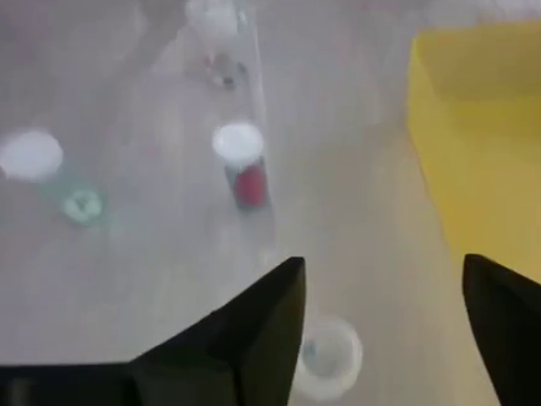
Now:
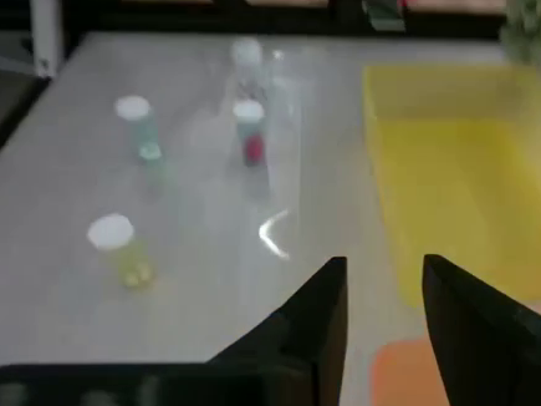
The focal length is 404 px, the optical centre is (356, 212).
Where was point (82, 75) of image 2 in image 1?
out of view
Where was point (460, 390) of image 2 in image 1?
on the gripper
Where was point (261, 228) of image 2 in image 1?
hidden
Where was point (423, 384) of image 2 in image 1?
out of view
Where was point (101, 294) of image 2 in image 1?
out of view
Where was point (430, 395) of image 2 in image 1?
out of view
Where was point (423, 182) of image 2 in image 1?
[502, 207]
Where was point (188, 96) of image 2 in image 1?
[122, 81]
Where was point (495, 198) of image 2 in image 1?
out of view
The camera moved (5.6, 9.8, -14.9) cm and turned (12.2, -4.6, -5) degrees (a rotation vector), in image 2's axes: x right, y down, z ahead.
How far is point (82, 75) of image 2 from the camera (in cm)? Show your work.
Match in image 1: out of view, so can't triangulate
Estimated depth ≈ 53.2 cm
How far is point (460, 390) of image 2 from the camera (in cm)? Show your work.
Match in image 1: it moves with the camera, so can't triangulate
Estimated depth ≈ 8.6 cm
